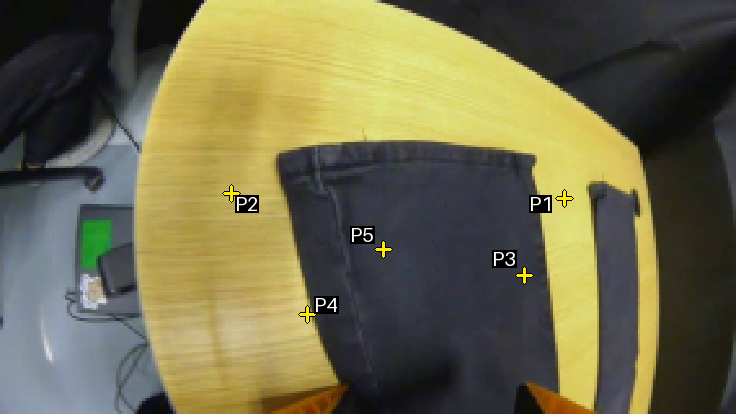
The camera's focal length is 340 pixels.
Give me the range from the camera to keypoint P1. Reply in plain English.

That's 25.5 cm.

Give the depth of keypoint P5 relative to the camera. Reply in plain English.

14.2 cm from the camera.

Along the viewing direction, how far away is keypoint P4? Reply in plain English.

12.7 cm from the camera.

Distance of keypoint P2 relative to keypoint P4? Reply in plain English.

They're about 6.2 cm apart.

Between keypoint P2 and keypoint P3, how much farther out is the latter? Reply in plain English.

My estimate is 7.4 cm.

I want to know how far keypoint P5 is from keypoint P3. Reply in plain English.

Looks like 11.4 cm.

